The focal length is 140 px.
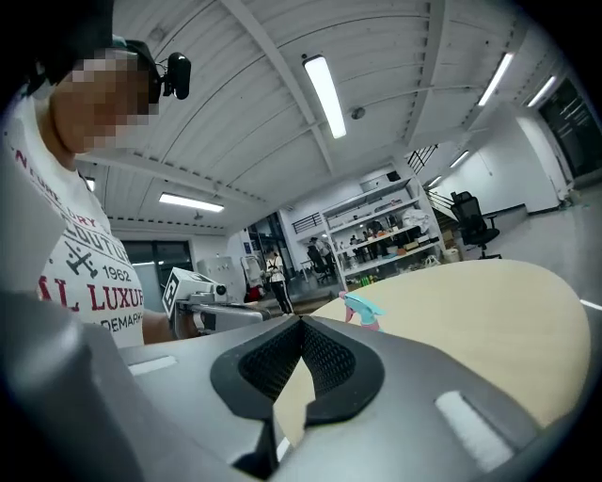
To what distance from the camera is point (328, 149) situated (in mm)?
2430

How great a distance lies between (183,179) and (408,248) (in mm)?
3876

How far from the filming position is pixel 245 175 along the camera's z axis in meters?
2.452

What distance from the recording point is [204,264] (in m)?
3.094

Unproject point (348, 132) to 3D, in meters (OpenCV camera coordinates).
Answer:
(0.836, -1.994, 2.078)

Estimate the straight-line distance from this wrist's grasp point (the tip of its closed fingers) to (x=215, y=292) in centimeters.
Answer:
16.7

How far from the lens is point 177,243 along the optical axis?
3.234m

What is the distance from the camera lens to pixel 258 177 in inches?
104.13

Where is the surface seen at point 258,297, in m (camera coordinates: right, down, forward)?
(-1.412, 1.751, 4.381)

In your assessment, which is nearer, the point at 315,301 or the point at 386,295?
the point at 386,295

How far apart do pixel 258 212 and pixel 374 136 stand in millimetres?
3375

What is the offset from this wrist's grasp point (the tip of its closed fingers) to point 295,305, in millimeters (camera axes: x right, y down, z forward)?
(-124, 1366, 3044)

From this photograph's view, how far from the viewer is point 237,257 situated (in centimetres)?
460.6

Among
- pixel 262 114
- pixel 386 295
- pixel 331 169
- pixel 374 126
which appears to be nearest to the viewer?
pixel 386 295

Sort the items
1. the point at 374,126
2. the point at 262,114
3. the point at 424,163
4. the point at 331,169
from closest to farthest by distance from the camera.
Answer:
the point at 262,114, the point at 374,126, the point at 331,169, the point at 424,163

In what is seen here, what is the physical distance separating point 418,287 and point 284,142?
2.436m

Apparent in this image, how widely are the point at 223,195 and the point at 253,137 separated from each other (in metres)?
1.244

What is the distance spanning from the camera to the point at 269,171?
2.598m

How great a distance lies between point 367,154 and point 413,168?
15.756 feet

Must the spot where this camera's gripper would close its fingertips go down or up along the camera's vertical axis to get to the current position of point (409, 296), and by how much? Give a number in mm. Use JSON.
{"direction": "down", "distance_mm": 172}

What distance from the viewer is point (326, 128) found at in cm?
191.7

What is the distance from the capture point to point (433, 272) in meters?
0.599

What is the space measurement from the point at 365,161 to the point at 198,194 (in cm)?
367.8

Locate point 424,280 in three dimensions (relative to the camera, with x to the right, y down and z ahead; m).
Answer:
(0.623, 0.181, 0.576)

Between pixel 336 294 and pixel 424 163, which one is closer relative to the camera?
pixel 336 294

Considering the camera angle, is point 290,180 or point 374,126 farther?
point 290,180

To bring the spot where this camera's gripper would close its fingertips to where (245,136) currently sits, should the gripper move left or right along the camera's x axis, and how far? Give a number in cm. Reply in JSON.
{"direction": "left", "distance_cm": 77.1}
